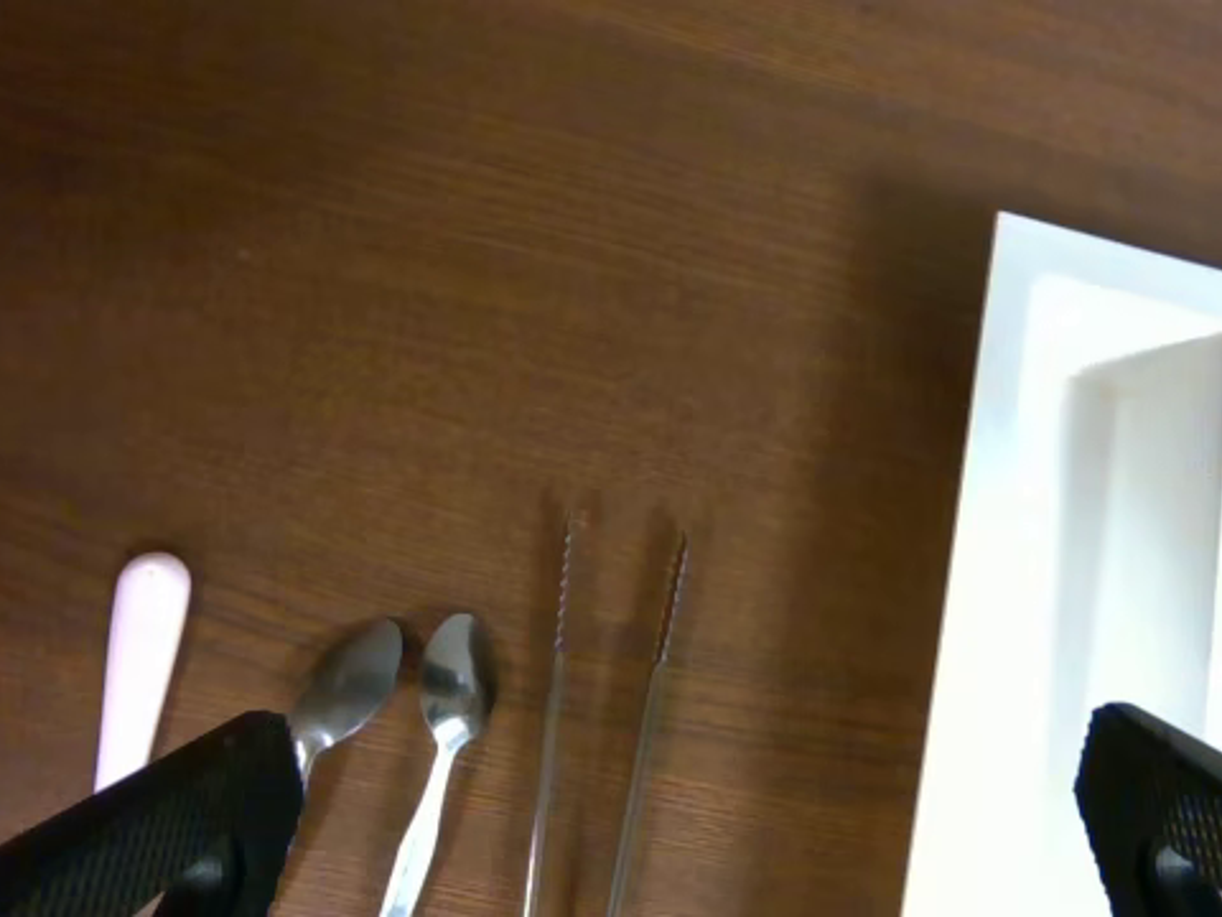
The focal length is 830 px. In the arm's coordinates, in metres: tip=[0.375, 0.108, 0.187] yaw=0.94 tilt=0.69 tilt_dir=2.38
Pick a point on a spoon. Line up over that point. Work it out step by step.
Spoon: pixel (355, 673)
Going straight down, the gripper lands at: (632, 682)
Error right in the picture ≈ -0.091 m
Error up in the picture ≈ 0.002 m
Picture right, in the arm's axes = (cos(yaw), sin(yaw)) = (cos(0.94), sin(0.94)) = (0.590, 0.808)
Picture up, in the arm's axes = (-sin(yaw), cos(yaw)) = (-0.808, 0.590)
Move = error right × picture right + error up × picture up = -0.091 × (0.590, 0.808) + 0.002 × (-0.808, 0.590) = (-0.055, -0.072) m
Target = tip + move = (0.375, 0.108) + (-0.055, -0.072) = (0.320, 0.036) m
Distance to move = √((-0.055)² + (-0.072)²) = 0.091 m
Lined up before the move (within 0.02 m)? 0.091 ≥ 0.02, so no
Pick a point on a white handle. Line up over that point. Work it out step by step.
White handle: pixel (151, 584)
Going straight down, the gripper lands at: (632, 682)
Error right in the picture ≈ -0.160 m
Error up in the picture ≈ 0.031 m
Picture right, in the arm's axes = (cos(yaw), sin(yaw)) = (cos(0.94), sin(0.94)) = (0.590, 0.808)
Picture up, in the arm's axes = (-sin(yaw), cos(yaw)) = (-0.808, 0.590)
Move = error right × picture right + error up × picture up = -0.160 × (0.590, 0.808) + 0.031 × (-0.808, 0.590) = (-0.119, -0.111) m
Target = tip + move = (0.375, 0.108) + (-0.119, -0.111) = (0.256, -0.003) m
Distance to move = √((-0.119)² + (-0.111)²) = 0.163 m
Lined up before the move (within 0.02 m)? 0.163 ≥ 0.02, so no
